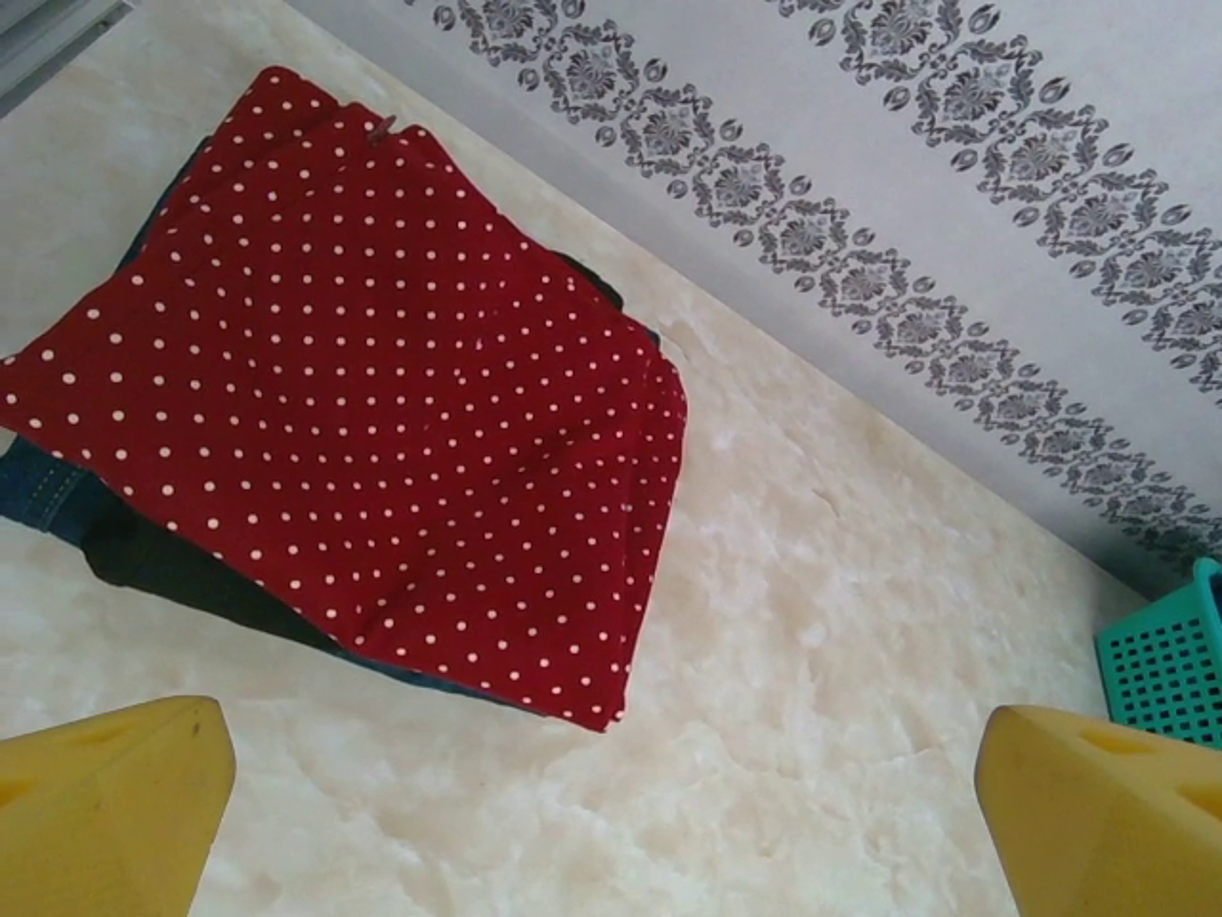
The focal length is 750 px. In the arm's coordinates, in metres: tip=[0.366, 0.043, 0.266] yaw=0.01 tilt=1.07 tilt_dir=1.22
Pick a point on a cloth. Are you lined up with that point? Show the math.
Cloth: at (358, 390)
Where the gripper would land if it went straight down: (237, 828)
Offset right in the image ~ -0.003 m
Offset up in the image ~ 0.153 m
Image right, in the arm's axes = (cos(yaw), sin(yaw)) = (cos(0.01), sin(0.01)) = (1.000, 0.010)
Image up, in the arm's axes = (-sin(yaw), cos(yaw)) = (-0.010, 1.000)
Move = offset right * image right + offset up * image up = -0.003 * (1.000, 0.010) + 0.153 * (-0.010, 1.000) = (-0.005, 0.153) m
Target = tip + move = (0.366, 0.043) + (-0.005, 0.153) = (0.361, 0.196) m
Distance to move = sqrt((-0.005)**2 + 0.153**2) = 0.153 m
Lined up (within 0.02 m)? 0.153 >= 0.02, so no
